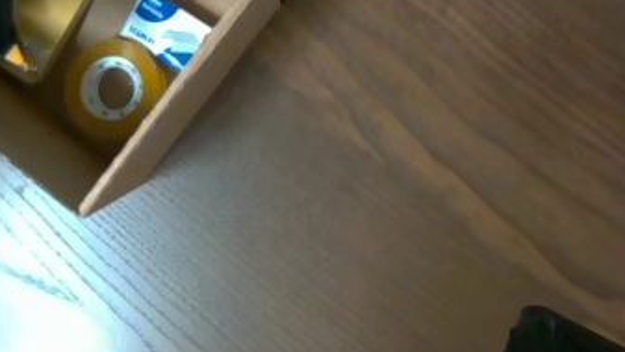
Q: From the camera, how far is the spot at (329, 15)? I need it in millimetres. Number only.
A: 336
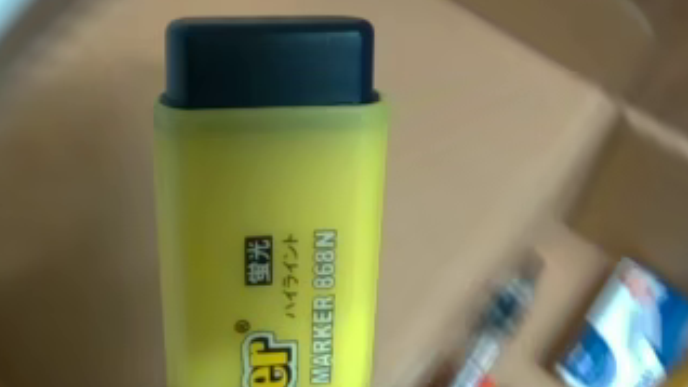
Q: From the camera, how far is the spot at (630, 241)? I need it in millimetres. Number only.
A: 277
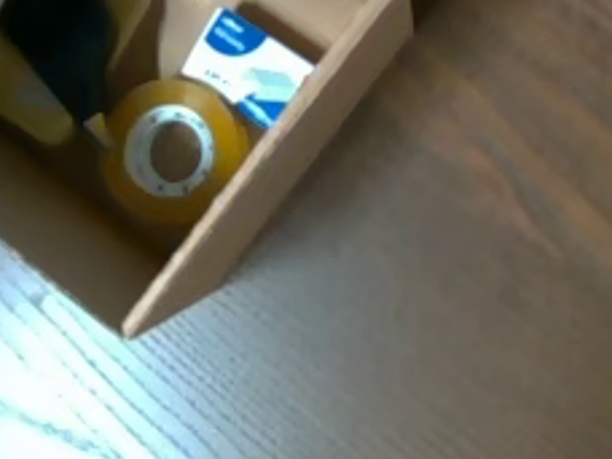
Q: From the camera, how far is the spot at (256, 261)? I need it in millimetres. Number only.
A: 353
